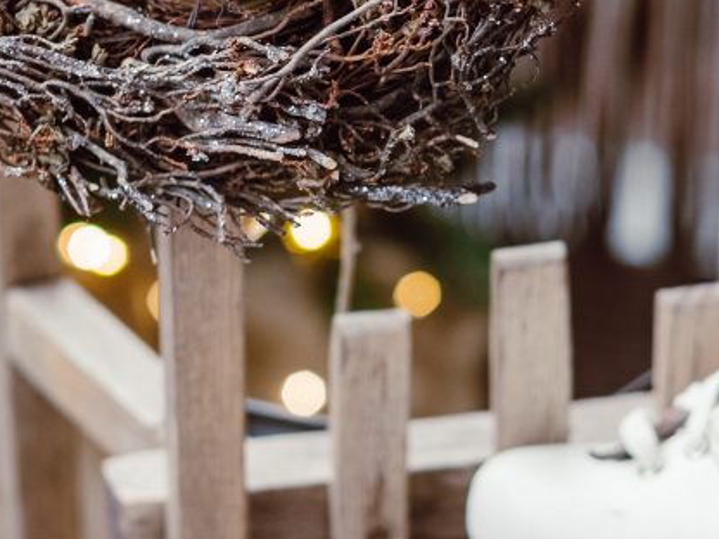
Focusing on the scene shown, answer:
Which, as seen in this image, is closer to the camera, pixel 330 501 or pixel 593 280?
pixel 330 501

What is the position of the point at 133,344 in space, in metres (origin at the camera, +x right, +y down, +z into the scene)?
(-0.16, 0.05, 1.15)

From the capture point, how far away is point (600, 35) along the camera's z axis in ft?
8.40

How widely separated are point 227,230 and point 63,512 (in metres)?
0.65

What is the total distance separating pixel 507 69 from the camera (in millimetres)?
683

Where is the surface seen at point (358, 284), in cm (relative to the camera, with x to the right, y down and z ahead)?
(0, 2, 175)

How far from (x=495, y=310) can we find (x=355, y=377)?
0.09m

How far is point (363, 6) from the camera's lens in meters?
0.65

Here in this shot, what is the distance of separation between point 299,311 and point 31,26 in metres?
1.22

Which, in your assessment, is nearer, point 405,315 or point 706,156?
point 405,315

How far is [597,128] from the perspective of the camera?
2627mm

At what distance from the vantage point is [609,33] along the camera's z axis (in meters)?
2.55

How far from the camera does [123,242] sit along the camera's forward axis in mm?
1700

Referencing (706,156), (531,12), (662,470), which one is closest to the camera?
(531,12)

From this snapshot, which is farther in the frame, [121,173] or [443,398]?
[443,398]

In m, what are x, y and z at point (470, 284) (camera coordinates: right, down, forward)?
(0.12, 0.02, 1.80)

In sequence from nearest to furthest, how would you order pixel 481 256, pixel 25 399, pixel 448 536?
pixel 448 536, pixel 25 399, pixel 481 256

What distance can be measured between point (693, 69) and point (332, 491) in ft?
5.59

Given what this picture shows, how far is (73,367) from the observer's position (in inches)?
44.6

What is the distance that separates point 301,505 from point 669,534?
26 centimetres

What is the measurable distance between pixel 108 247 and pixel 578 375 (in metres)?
0.90

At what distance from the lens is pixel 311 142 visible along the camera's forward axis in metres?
0.68

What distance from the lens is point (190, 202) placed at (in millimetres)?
700
